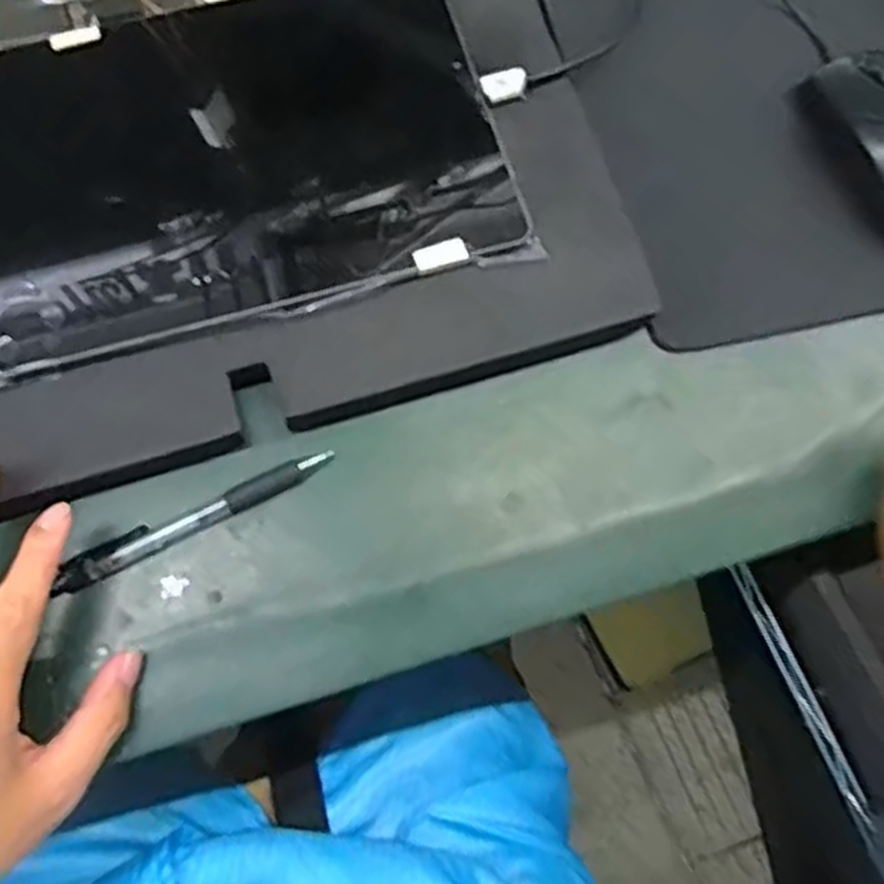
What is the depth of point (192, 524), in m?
0.395
